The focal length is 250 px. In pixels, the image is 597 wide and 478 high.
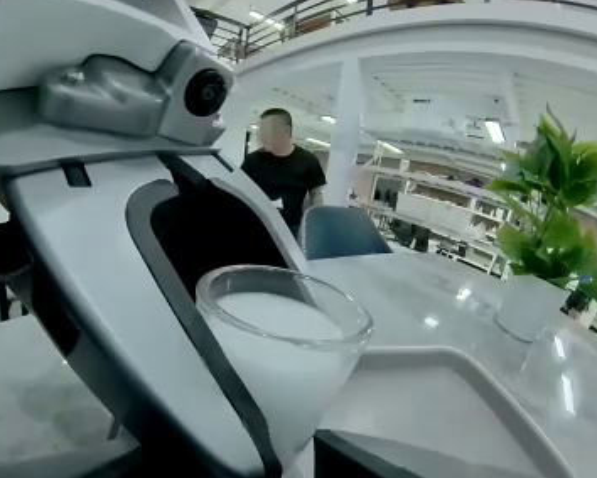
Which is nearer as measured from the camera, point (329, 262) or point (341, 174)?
point (329, 262)

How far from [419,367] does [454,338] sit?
163 mm

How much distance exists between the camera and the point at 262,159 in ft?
5.190

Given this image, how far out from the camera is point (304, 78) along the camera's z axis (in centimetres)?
363.0

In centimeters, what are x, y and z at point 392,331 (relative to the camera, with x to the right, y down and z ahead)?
(12.0, 11.0, 30.2)

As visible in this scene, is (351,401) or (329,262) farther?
(329,262)

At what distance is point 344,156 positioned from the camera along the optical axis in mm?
2936

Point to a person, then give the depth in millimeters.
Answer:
(284,168), 1593 millimeters

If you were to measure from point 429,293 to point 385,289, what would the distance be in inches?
4.34

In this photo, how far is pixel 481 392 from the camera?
17.3 cm

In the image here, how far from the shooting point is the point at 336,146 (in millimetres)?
2945

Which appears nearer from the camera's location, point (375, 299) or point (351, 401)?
point (351, 401)

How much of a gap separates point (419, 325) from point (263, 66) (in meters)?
4.485

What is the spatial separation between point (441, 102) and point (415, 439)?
2808 millimetres

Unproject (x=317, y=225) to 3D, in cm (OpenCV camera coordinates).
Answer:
(5.1, -3.6, 68.2)

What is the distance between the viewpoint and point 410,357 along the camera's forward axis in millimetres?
197

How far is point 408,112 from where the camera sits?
95.41 inches

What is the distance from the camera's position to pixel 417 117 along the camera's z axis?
2388 mm
